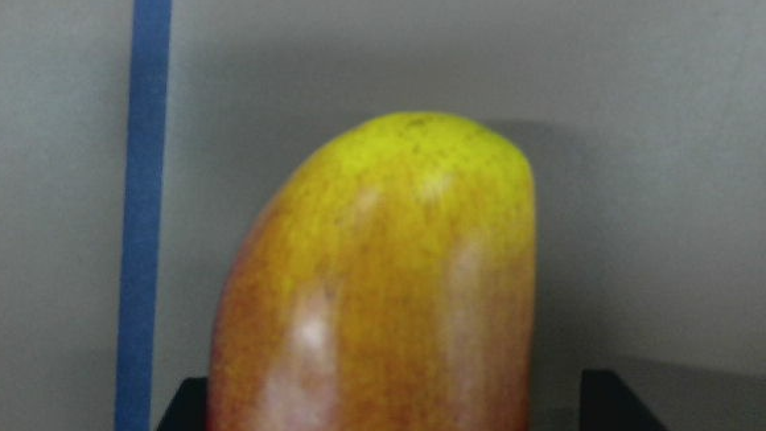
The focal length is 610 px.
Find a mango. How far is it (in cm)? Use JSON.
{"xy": [383, 312], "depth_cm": 10.1}
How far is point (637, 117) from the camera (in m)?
0.144
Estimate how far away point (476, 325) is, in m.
0.104
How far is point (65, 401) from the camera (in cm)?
16.7
